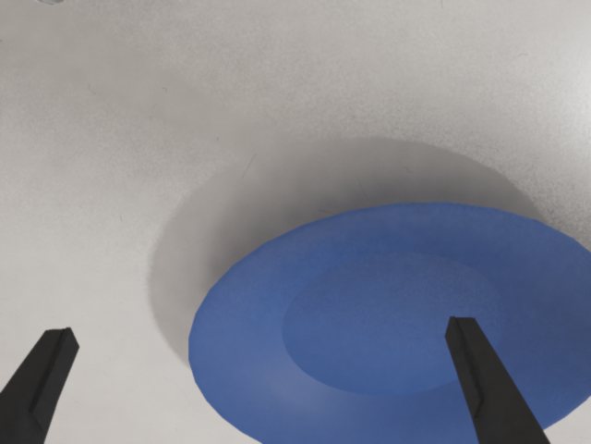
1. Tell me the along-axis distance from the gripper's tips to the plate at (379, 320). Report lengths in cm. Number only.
4.3
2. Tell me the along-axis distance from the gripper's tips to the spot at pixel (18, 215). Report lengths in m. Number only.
0.053
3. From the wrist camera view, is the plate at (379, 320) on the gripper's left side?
no
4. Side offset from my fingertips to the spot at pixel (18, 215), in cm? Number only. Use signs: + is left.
9.2
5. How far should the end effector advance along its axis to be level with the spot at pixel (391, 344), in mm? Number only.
43
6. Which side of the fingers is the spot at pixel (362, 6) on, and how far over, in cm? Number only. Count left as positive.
-2.9
